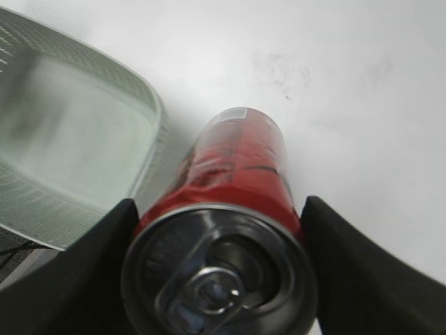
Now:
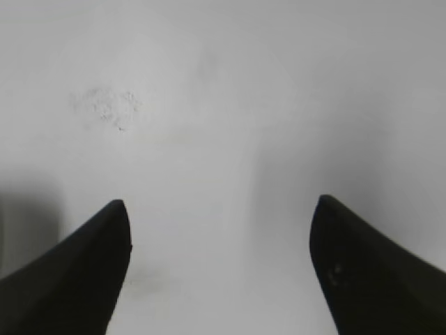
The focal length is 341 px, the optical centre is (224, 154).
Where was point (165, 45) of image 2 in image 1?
[354, 39]
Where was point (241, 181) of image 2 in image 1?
[375, 180]
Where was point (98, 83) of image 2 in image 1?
[284, 52]
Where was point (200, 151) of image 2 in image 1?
[348, 140]
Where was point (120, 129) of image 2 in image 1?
[286, 97]
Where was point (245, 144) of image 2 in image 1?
[392, 149]
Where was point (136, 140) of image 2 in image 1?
[295, 111]
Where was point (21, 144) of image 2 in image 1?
[198, 80]
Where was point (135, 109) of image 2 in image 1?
[306, 85]
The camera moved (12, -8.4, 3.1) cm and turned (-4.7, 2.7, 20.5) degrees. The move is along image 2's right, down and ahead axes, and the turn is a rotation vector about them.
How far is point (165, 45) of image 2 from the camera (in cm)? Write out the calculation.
Match in image 1: (354, 39)
Lens distortion: small
With the camera's turn undone = (354, 39) rotated by (4.7, -2.7, -20.5) degrees = (286, -28)
Disparity in x = 286 - 165 = 121 px
Pixels from centre = 286 - 224 = 62 px
Depth = (focal length · move right - pixels from centre · move ahead) / disparity = (341 · 12 - 62 · 3.1) / 121 = (4092 - 192.2) / 121 = 3899.8 / 121 = 32.2 cm
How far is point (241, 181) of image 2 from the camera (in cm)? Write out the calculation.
Match in image 1: (375, 180)
Lens distortion: small
With the camera's turn undone = (375, 180) rotated by (4.7, -2.7, -20.5) degrees = (352, 102)
Disparity in x = 352 - 241 = 111 px
Pixels from centre = 352 - 224 = 128 px
Depth = (focal length · move right - pixels from centre · move ahead) / disparity = (341 · 12 - 128 · 3.1) / 111 = (4092 - 396.8) / 111 = 3695.2 / 111 = 33.3 cm
